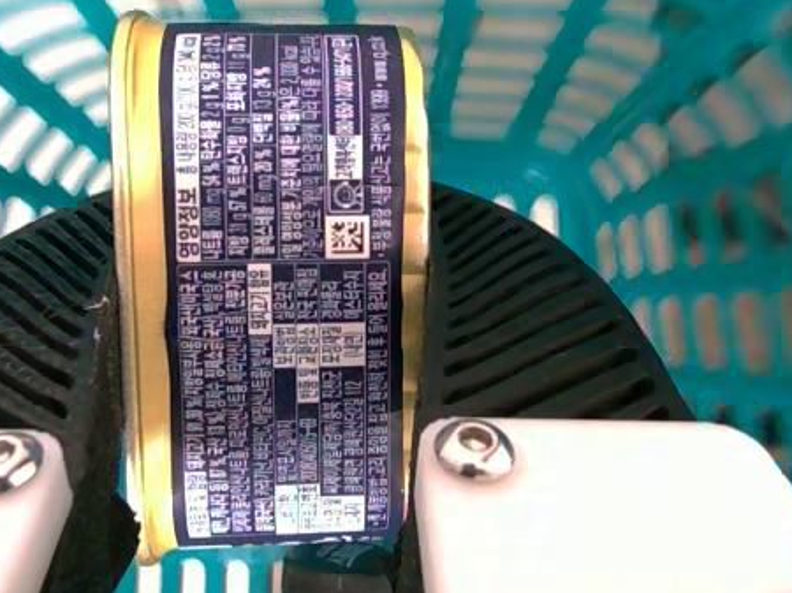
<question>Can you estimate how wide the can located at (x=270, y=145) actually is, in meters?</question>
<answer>roughly 0.047 m</answer>
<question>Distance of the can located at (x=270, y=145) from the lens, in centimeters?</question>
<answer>roughly 10.5 cm</answer>
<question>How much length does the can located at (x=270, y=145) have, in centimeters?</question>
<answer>roughly 8.3 cm</answer>
